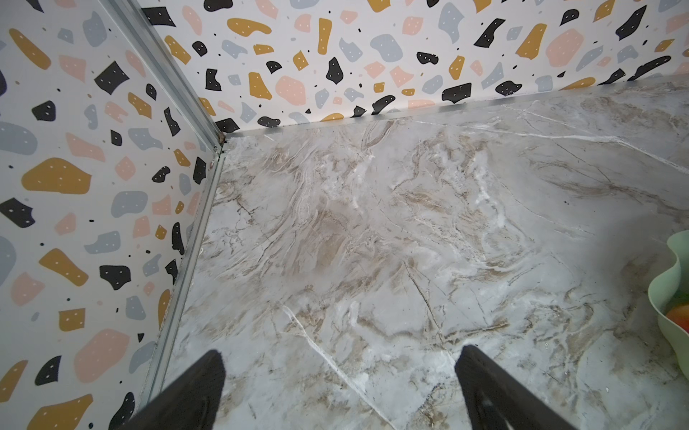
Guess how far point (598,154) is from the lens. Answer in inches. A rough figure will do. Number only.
15
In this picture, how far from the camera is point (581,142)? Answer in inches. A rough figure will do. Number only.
16
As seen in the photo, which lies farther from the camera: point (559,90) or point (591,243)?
point (559,90)
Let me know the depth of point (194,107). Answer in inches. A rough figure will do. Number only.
19
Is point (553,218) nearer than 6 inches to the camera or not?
no
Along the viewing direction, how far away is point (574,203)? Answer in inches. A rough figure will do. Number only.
14
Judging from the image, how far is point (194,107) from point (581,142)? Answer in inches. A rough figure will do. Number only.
28
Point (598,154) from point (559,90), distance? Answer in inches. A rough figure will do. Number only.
7
